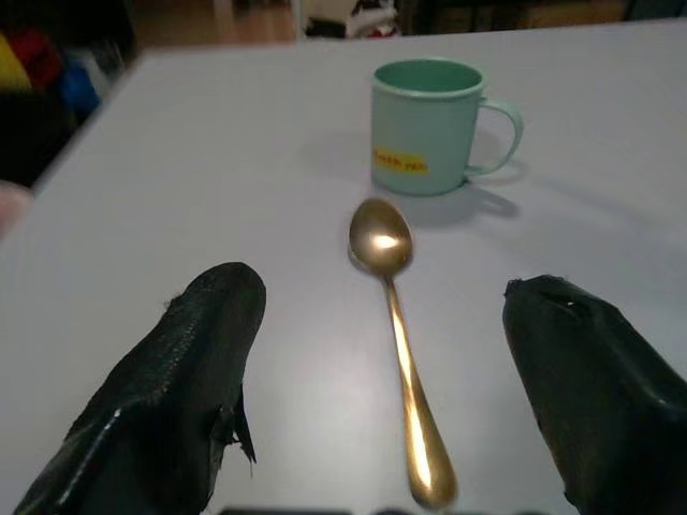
Which of the spoon at <402, 343> and the point at <234, 291> is the camera farther from? Answer in a sentence.
Answer:
Out of the spoon at <402, 343> and the point at <234, 291>, the one further from the camera is the spoon at <402, 343>.
Any idea how far the point at <304, 179> is from the spoon at <402, 343>? Answer in a sentence.
Answer:
Between the point at <304, 179> and the spoon at <402, 343>, the distance is 18.1 cm.
Give me the depth of the point at <374, 184>. Answer in a sentence.
Answer:
The distance between the lens and the point at <374, 184> is 35.3 cm.
Tell me the distance from the camera to the point at <438, 151>. Answer in a sentence.
Answer:
Along the camera's viewing axis, the point at <438, 151> is 31.3 cm out.
